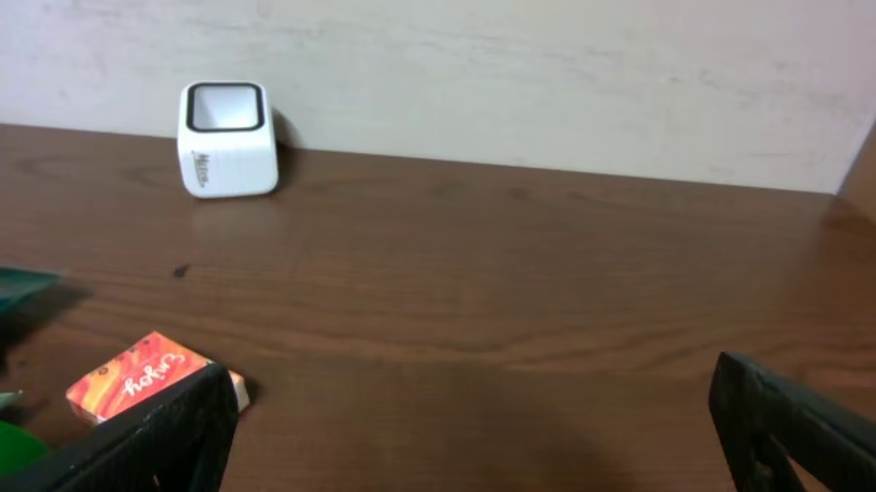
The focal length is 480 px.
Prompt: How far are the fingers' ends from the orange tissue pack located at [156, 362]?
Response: It measures 0.242 m.

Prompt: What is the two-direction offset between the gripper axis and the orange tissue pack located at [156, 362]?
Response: Move the gripper 0.171 m left and 0.107 m down.

